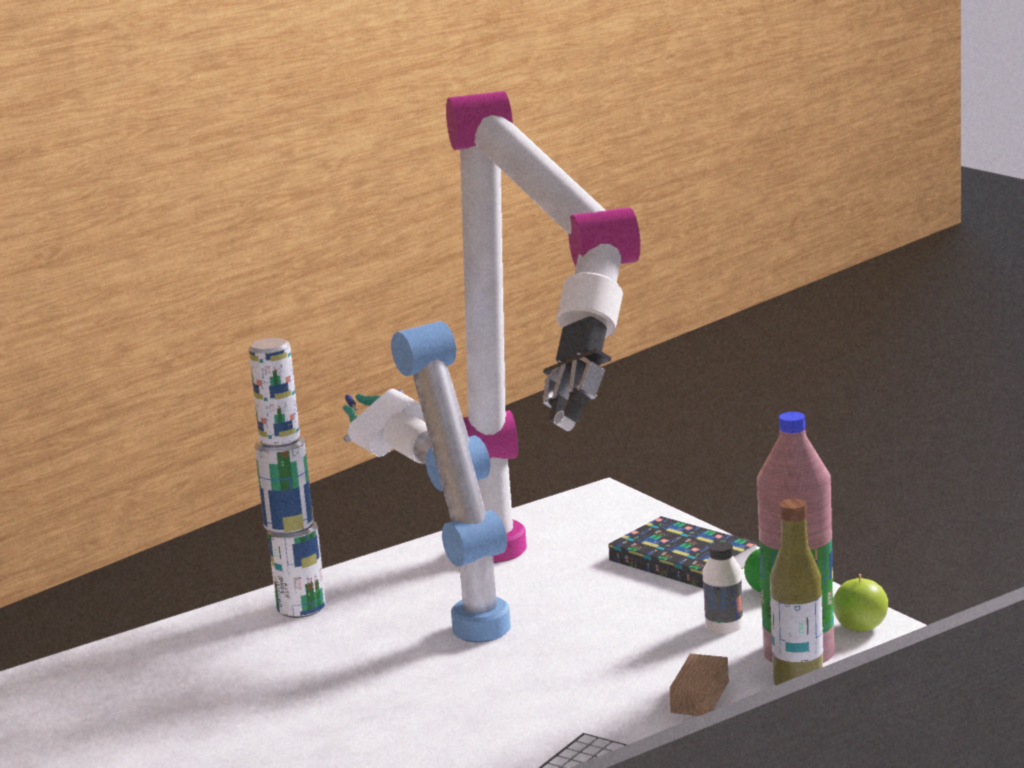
From the camera, how far is the can near <284, 487>? No need to be exact.
Close to 274 cm.

depth of the bottle near <722, 590>
No need to be exact.
It's roughly 265 cm from the lens.

Compare the spot at <234, 348> with the book near <674, 549>: which one is closer to the camera?
The book near <674, 549> is nearer.

Compute the depth of the spot at <705, 604> in camera coordinates. No need to be exact.
Looks like 267 cm.

How far from the camera would you say the spot at <710, 652> is? No need to be exact.
Depth: 262 cm.

